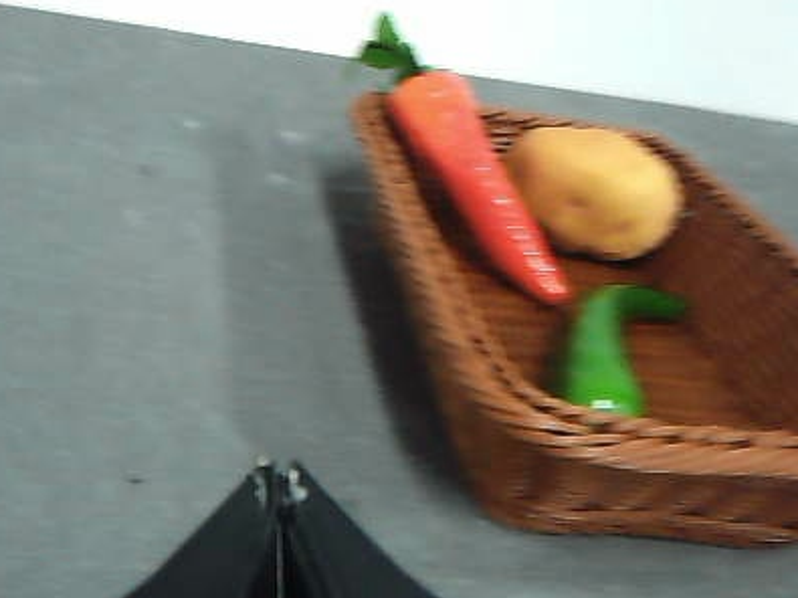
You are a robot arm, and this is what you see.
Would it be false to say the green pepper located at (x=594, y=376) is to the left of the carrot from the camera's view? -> yes
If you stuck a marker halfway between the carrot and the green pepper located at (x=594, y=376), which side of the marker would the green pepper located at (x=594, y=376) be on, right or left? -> right
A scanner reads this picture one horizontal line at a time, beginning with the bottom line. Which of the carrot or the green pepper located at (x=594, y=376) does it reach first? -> the green pepper
